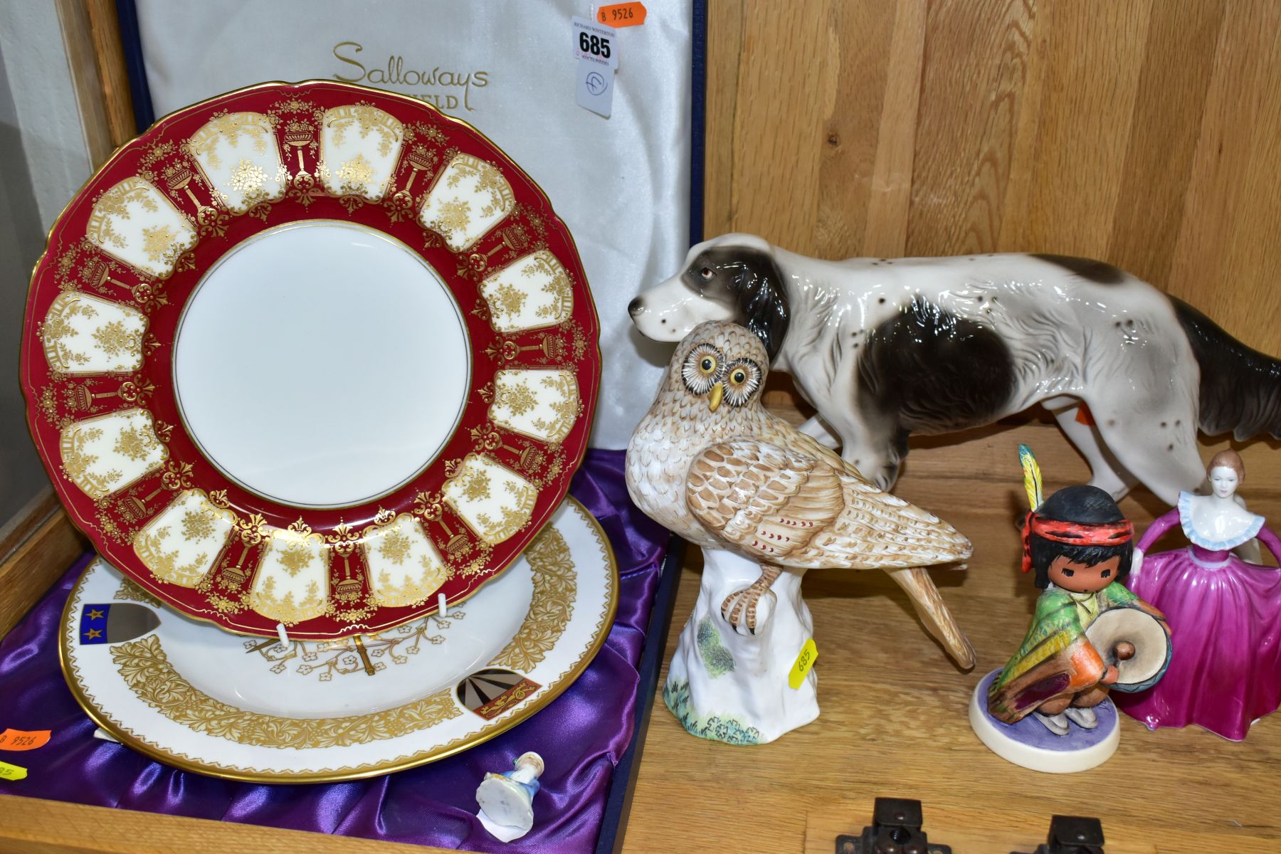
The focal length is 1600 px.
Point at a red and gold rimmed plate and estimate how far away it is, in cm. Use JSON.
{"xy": [309, 357], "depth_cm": 77.2}
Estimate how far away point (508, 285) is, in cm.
77.7
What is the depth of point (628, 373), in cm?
93.3
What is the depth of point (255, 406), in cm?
76.8
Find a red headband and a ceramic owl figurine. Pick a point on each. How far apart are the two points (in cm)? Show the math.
Red headband: pixel (1074, 534), depth ≈ 69.4 cm
Ceramic owl figurine: pixel (765, 536), depth ≈ 70.9 cm
Offset in the image plane ≈ 13.2 cm
Depth offset = 70.9 − 69.4 = 1.5 cm
Distance = √(offset in the image plane² + depth offset²) = √(13.2² + 1.5²) = 13.3 cm
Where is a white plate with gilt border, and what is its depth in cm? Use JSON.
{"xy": [344, 676], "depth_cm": 77.7}
